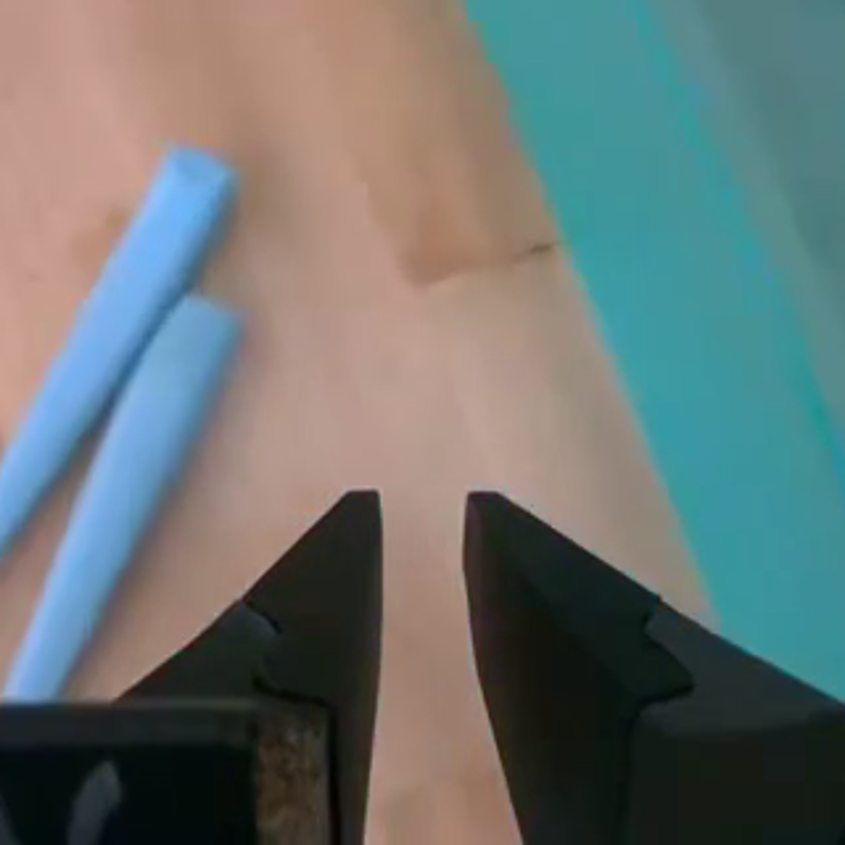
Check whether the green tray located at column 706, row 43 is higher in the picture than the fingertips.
yes

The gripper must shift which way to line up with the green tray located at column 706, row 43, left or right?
right

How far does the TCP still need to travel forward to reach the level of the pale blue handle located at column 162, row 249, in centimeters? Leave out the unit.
6.8

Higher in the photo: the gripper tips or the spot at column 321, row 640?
the gripper tips

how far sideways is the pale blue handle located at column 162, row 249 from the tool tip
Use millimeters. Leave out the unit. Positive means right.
-46

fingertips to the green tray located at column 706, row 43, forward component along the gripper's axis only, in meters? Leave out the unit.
0.111

